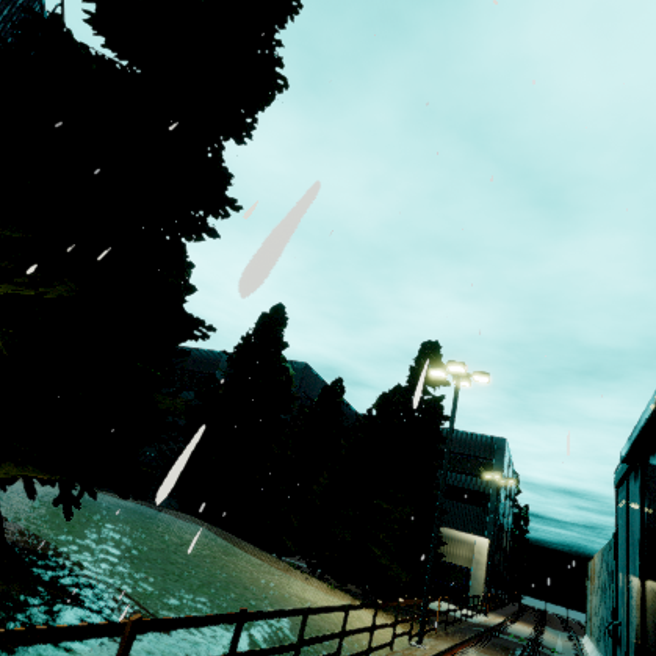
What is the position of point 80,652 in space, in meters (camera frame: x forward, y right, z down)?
(6.84, -3.28, 4.25)

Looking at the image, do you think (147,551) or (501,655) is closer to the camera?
(147,551)

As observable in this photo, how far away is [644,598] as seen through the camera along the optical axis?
6.24 meters

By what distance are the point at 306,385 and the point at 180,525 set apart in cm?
2535

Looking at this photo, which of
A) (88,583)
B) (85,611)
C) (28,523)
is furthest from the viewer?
(28,523)

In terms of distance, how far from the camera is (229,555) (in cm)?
1936

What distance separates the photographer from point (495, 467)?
168ft

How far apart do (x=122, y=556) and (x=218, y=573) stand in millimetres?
3610

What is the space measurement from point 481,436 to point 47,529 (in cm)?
4726

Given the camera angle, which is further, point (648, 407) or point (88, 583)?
point (88, 583)

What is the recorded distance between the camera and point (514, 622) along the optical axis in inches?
1559

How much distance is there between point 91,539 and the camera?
1284 cm

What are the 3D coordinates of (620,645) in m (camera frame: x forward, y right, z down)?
(7.93, 4.34, 4.70)

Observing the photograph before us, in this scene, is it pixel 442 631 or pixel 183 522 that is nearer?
pixel 183 522

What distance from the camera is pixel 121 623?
575 centimetres

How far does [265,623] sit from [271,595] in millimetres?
3587

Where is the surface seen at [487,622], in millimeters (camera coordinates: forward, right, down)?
(34256, 10270, 18973)

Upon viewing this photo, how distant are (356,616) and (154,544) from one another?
7.73 meters

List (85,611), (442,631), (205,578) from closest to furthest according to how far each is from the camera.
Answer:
(85,611) < (205,578) < (442,631)

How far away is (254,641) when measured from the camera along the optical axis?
422 inches

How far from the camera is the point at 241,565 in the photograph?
59.8ft

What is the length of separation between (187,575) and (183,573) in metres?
0.09

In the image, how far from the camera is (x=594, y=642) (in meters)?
15.5
